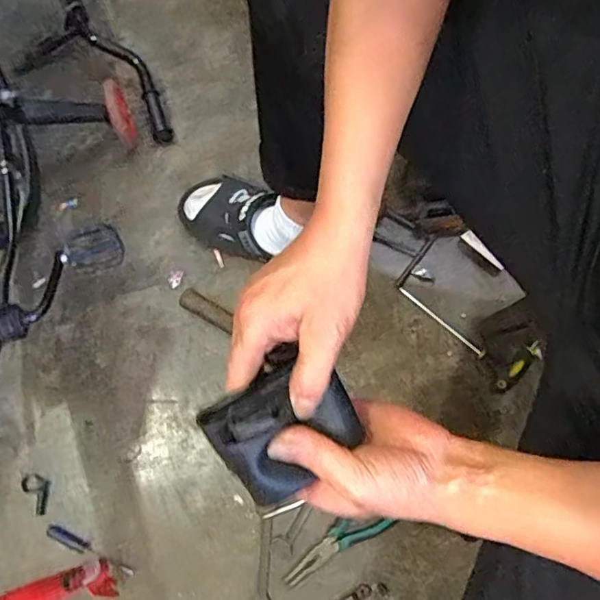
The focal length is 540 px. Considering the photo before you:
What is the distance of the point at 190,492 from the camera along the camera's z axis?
0.743m

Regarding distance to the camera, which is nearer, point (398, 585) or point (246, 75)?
point (398, 585)

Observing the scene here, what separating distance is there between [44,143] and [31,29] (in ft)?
0.910

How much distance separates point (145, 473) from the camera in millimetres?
754

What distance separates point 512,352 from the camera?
77.2 centimetres

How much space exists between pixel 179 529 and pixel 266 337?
0.502 m

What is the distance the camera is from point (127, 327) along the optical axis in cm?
81.4

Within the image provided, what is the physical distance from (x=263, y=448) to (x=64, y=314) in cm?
59.1

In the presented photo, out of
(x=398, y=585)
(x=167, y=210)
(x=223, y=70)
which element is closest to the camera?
(x=398, y=585)

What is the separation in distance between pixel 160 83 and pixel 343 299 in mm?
760

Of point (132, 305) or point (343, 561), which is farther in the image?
point (132, 305)

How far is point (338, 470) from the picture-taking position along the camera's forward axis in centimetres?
34.3

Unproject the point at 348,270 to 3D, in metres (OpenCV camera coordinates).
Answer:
(0.031, -0.019, 0.340)

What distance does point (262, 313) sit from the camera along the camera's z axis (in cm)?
33.9

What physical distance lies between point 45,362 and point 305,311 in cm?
61.1

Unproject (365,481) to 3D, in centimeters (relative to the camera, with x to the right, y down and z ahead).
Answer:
(4.2, 11.5, 34.1)

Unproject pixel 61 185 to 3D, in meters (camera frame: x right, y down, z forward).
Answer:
(-0.391, -0.187, 0.880)

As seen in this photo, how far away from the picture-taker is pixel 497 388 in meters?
0.763

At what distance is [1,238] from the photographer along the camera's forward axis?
0.721 metres

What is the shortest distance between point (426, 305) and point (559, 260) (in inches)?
15.64

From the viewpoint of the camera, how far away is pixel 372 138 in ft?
1.112

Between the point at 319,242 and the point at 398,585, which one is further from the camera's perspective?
the point at 398,585

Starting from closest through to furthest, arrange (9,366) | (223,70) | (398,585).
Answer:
1. (398,585)
2. (9,366)
3. (223,70)
